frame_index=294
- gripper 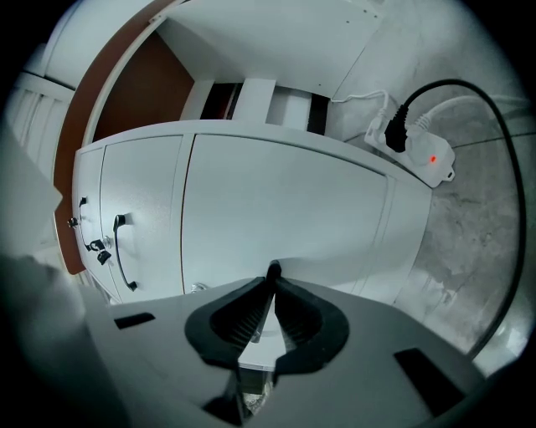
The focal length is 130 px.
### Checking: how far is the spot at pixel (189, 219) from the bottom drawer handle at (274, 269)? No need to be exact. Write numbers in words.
eighty-eight millimetres

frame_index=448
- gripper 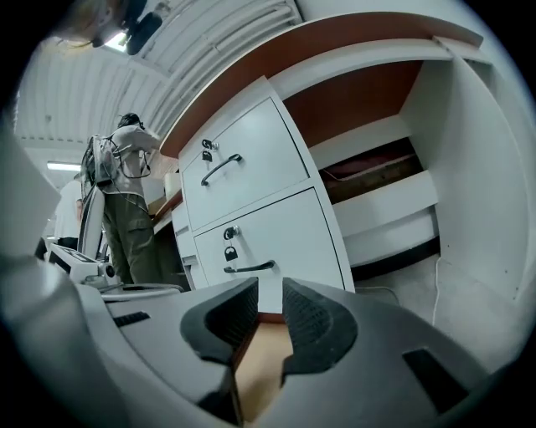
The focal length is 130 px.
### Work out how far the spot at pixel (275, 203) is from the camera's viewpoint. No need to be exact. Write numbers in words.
one hundred eighty-eight millimetres

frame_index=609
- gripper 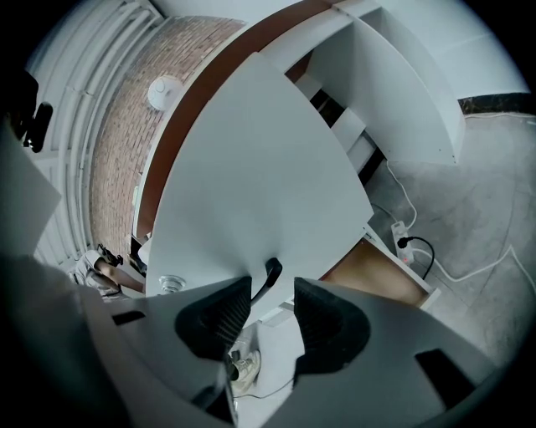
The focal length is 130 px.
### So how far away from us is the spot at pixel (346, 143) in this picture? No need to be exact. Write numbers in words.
five hundred sixty-eight millimetres

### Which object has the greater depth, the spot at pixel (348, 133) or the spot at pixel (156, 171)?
the spot at pixel (348, 133)

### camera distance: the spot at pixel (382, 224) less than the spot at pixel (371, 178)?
yes

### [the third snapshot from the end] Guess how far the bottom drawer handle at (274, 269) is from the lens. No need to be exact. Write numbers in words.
one hundred eleven millimetres

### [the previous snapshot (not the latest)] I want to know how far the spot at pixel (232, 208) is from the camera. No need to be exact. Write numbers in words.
two hundred twenty-nine millimetres

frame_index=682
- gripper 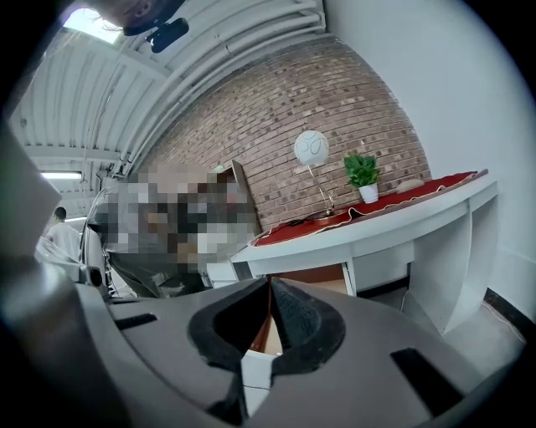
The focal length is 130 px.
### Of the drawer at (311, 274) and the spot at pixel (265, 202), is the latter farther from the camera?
yes

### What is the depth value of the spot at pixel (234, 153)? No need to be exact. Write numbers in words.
one thousand thirty-nine millimetres

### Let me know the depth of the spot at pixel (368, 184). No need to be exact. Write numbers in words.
five hundred sixty-eight millimetres

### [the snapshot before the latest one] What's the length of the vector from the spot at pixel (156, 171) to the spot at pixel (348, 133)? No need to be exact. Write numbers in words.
eight hundred eighteen millimetres

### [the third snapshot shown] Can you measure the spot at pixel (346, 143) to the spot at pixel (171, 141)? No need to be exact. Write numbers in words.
seven hundred fifty-six millimetres

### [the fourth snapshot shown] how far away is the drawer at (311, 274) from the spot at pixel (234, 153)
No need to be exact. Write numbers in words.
one thousand eighty-five millimetres

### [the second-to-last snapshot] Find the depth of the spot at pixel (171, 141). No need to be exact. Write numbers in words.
one hundred seventy-seven millimetres

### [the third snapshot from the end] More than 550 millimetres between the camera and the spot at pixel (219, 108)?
no

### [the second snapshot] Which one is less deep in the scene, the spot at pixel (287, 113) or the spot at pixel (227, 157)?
the spot at pixel (287, 113)

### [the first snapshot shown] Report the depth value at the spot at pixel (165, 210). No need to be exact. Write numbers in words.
ninety-nine millimetres

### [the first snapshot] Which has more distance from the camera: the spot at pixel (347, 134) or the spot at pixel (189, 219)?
the spot at pixel (347, 134)

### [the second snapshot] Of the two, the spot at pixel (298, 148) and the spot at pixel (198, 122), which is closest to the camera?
the spot at pixel (298, 148)

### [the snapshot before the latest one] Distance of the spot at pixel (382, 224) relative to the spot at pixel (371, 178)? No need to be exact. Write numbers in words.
three hundred ninety-eight millimetres

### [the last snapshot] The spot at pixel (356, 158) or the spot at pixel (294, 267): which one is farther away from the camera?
the spot at pixel (356, 158)

